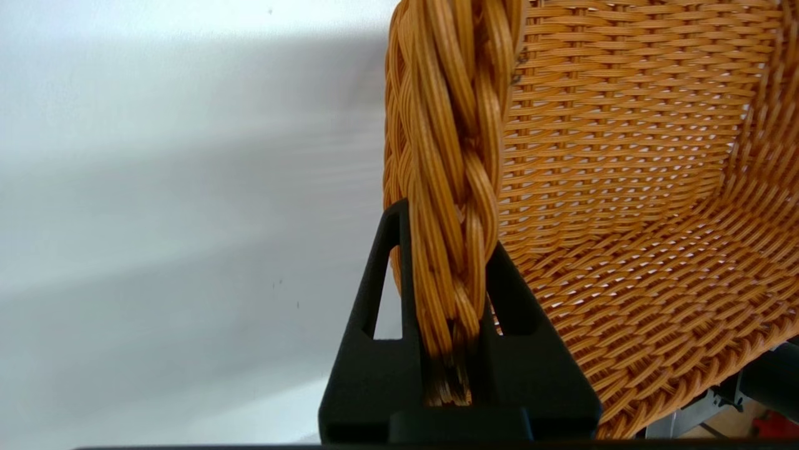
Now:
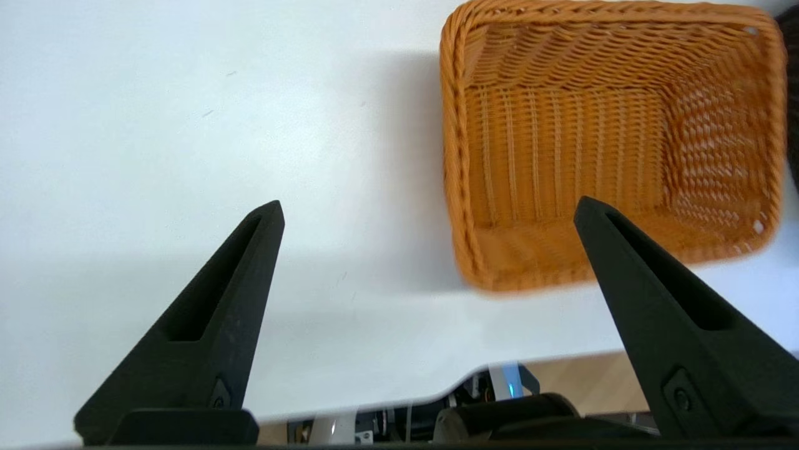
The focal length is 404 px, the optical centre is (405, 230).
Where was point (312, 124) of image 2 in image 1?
[178, 58]
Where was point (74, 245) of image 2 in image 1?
out of view
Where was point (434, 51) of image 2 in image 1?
out of view
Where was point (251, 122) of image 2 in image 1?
[54, 63]
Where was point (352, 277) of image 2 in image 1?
[289, 286]
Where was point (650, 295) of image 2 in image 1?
on the gripper
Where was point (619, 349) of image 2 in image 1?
hidden
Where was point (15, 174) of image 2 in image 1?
out of view
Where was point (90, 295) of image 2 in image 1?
out of view
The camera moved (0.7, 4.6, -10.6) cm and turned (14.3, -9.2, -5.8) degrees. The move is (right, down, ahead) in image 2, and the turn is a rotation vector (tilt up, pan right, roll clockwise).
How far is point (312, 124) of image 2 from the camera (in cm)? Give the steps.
Match in image 1: (178, 58)
Lens distortion: small
With the camera's turn undone = (178, 58) rotated by (-14.3, 9.2, 5.8) degrees = (280, 159)
Parallax in y = 159 - 124 = 35 px
Pixels from centre = 159 - 230 = -71 px
Depth = (focal length · move down - pixels from centre · move ahead) / parallax = (404 · 4.6 - (-71) · (-10.6)) / 35 = (1858.4 - 752.6) / 35 = 1105.8 / 35 = 31.6 cm
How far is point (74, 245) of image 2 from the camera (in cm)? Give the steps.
Match in image 1: out of view, so can't triangulate
Estimated depth ≈ 28.0 cm
